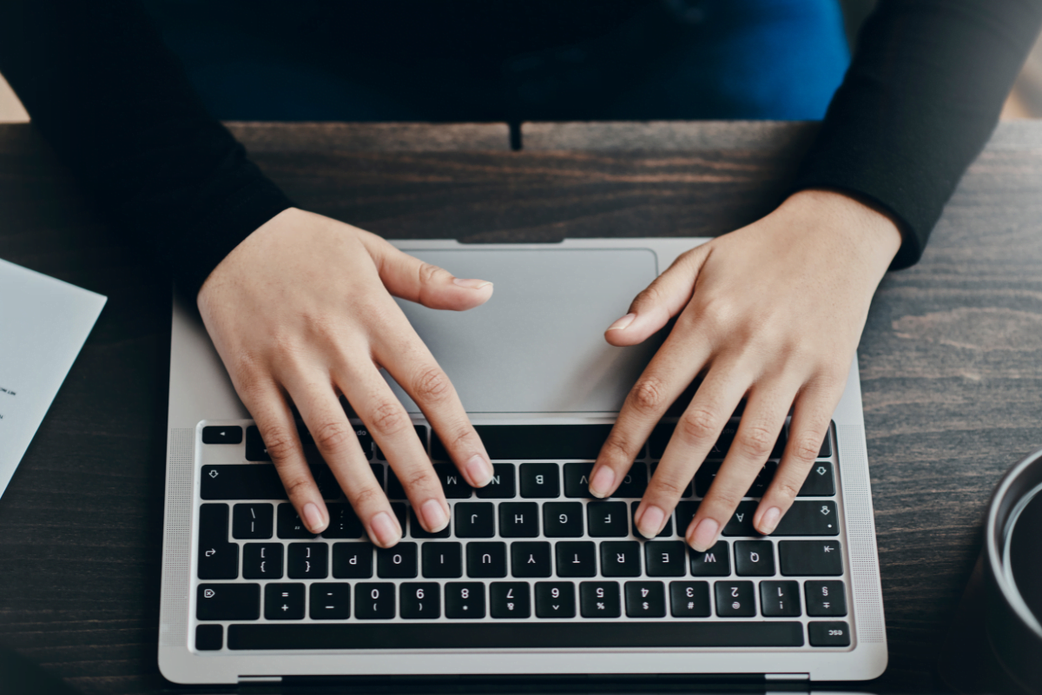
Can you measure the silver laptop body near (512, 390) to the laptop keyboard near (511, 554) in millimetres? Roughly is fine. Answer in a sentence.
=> The actual distance between the silver laptop body near (512, 390) and the laptop keyboard near (511, 554) is close to 72 millimeters.
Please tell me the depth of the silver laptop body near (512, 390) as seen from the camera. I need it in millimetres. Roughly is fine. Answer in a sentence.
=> The photo places the silver laptop body near (512, 390) at a depth of 326 millimeters.
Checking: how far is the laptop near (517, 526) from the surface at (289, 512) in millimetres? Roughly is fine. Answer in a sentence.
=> As the crow flies, the laptop near (517, 526) to the surface at (289, 512) is 99 millimeters.
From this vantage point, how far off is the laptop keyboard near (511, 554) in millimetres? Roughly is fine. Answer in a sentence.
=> The laptop keyboard near (511, 554) appears at a camera distance of 306 millimeters.
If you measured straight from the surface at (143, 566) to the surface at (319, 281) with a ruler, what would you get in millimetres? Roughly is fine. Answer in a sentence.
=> The 3D distance between the surface at (143, 566) and the surface at (319, 281) comes to 148 millimeters.
